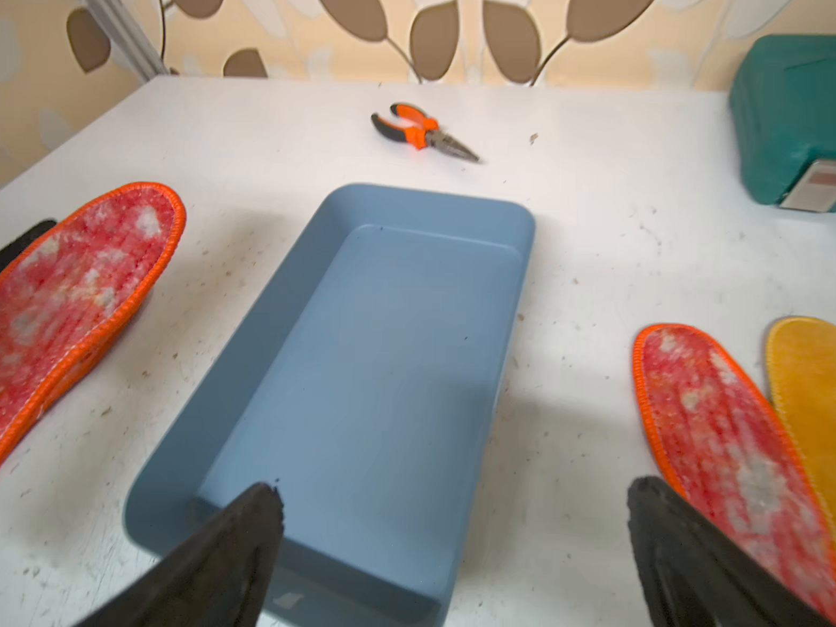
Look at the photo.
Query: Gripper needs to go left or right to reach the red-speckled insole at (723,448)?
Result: right
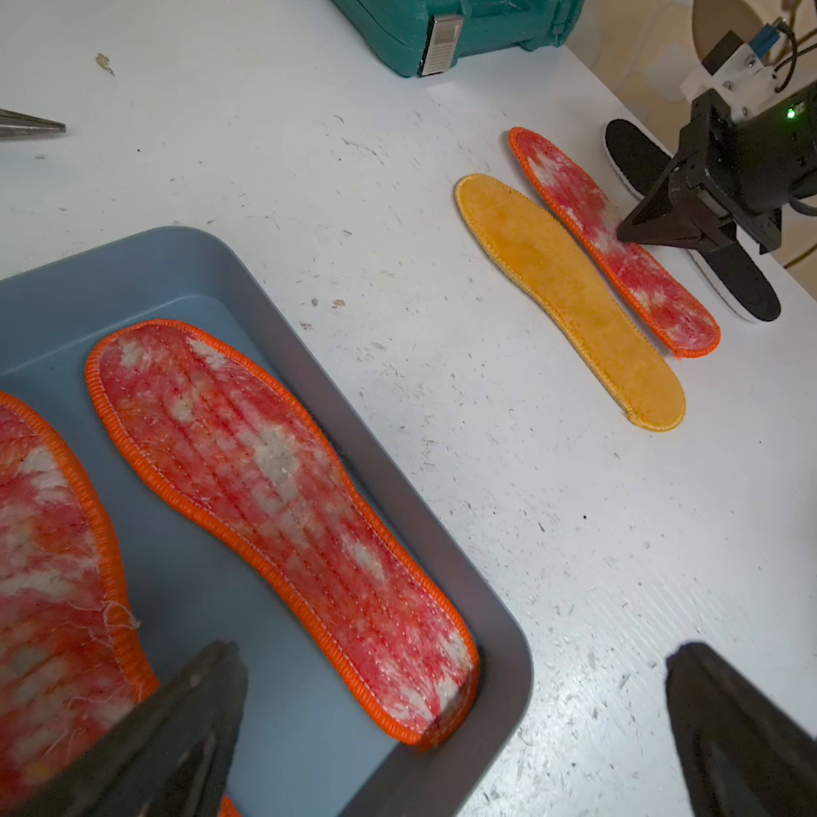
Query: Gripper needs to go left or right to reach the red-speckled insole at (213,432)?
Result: left
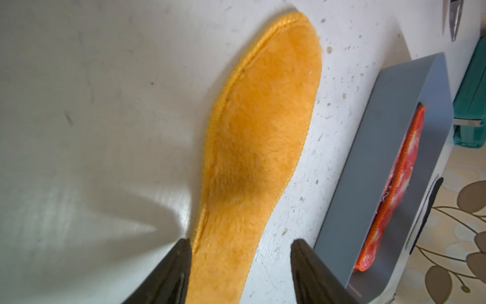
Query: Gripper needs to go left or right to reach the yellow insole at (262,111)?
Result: right
